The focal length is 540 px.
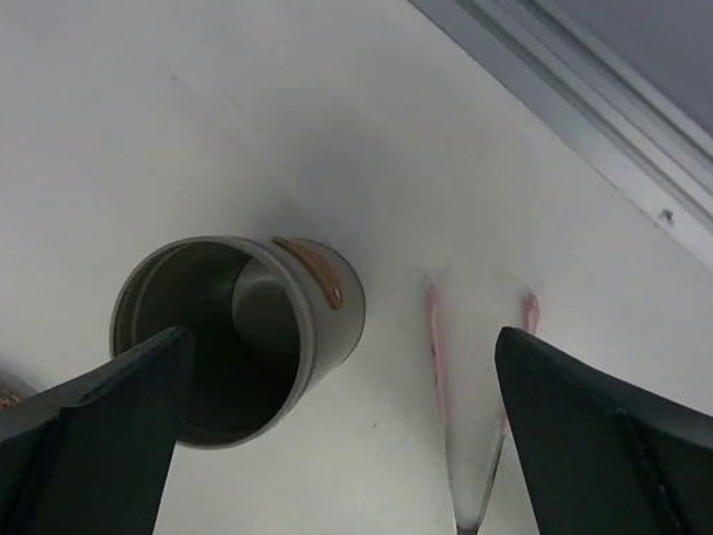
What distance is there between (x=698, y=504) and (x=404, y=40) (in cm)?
37.0

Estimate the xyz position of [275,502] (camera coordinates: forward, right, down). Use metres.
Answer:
(0.419, -0.064, 0.184)

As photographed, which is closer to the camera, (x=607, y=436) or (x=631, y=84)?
(x=607, y=436)

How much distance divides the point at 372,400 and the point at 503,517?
0.12 metres

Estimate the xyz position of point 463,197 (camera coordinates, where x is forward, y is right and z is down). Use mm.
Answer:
(379, 75, -49)

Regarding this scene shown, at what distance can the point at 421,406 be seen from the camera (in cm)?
39.3

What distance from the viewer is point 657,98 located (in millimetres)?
358

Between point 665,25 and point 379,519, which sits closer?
point 665,25

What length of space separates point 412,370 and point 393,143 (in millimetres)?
164

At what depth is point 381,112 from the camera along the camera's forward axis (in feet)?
1.27

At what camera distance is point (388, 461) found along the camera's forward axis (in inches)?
15.72

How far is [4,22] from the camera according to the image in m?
0.45

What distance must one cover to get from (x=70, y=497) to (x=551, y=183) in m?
0.35

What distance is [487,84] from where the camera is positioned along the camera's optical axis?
0.37m

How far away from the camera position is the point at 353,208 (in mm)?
396

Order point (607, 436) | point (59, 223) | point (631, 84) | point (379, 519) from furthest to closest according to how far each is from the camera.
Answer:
1. point (59, 223)
2. point (379, 519)
3. point (631, 84)
4. point (607, 436)

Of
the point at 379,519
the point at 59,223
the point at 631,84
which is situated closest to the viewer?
the point at 631,84

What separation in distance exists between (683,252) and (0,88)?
0.55 m

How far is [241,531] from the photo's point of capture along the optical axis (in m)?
0.43

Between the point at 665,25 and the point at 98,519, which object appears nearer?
the point at 98,519

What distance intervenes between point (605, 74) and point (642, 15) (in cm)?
4.0

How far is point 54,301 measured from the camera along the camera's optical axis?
17.76 inches

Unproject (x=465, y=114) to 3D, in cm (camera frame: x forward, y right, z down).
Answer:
(37.6, 7.6, -10.6)
